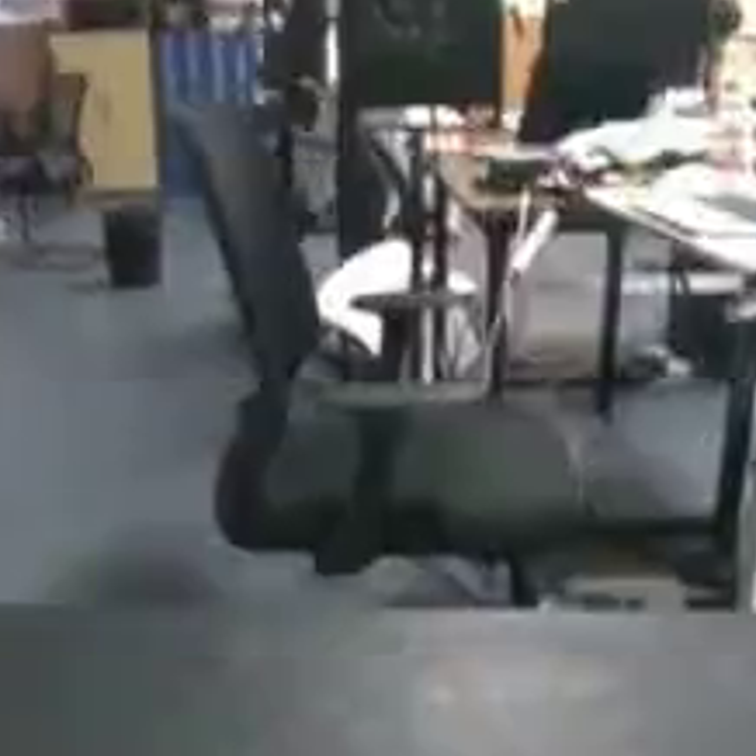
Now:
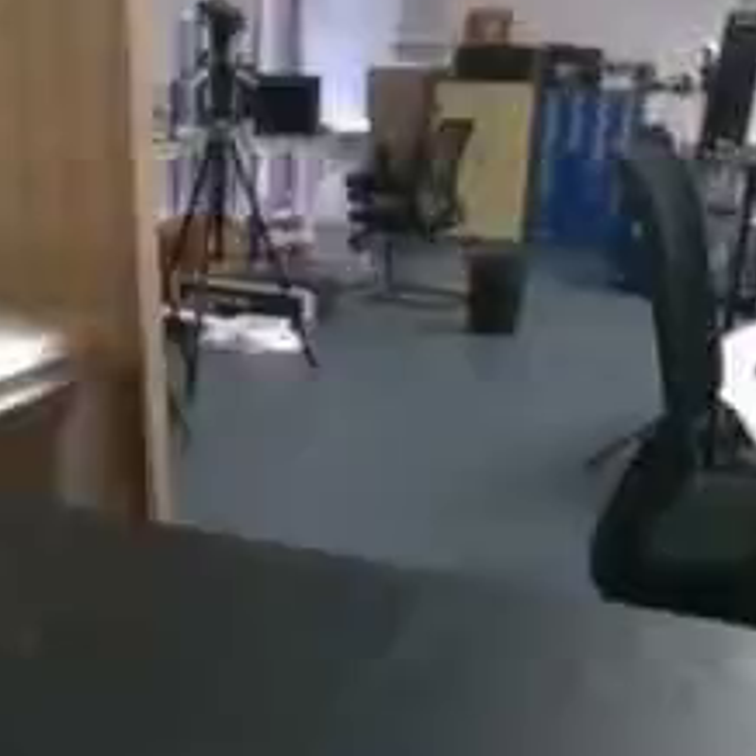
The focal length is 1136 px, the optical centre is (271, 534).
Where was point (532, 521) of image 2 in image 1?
[187, 474]
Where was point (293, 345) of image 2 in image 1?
out of view
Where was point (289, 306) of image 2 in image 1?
out of view
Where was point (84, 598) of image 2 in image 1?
out of view
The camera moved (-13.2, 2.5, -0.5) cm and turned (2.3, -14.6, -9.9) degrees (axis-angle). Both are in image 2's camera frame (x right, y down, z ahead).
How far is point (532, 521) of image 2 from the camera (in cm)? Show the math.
Same point in image 1: (187, 474)
Lens distortion: small
Without the rotation = (187, 474) rotated by (-2.3, 14.6, 9.9) degrees = (485, 531)
Parallax in x = 485 - 532 = -47 px
Pixels from centre = 485 - 271 = 214 px
Depth = (focal length * move right - pixels from centre * move ahead) / parallax = (1136 * (-13.2) - 214 * (-0.5)) / (-47) = (-14995.2 - (-107)) / (-47) = -14888.2 / (-47) = 316.8 cm
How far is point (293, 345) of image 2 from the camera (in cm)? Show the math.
Same point in image 1: out of view, so can't triangulate
Depth by eye ~ 482.8 cm
